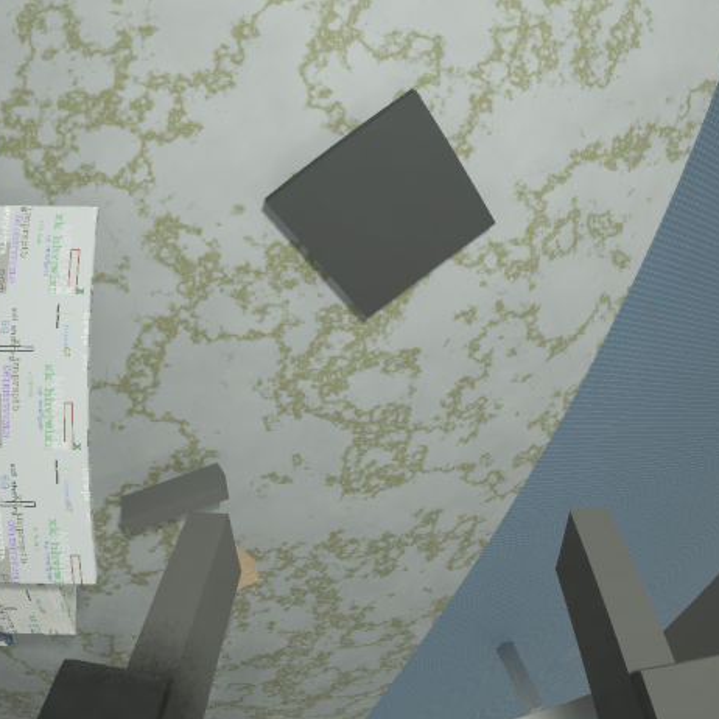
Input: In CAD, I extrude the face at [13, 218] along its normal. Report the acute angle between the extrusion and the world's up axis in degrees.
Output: 38°
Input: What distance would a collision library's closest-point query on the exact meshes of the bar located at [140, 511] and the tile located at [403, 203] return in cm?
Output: 15.6 cm
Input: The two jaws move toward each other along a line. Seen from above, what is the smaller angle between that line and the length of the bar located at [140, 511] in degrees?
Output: 11°
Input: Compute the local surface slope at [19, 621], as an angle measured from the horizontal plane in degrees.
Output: 0°
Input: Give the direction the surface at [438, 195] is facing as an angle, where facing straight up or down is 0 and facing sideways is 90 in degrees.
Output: 0°
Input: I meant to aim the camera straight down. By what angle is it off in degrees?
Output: 39°
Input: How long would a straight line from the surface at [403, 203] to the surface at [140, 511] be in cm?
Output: 28.1 cm
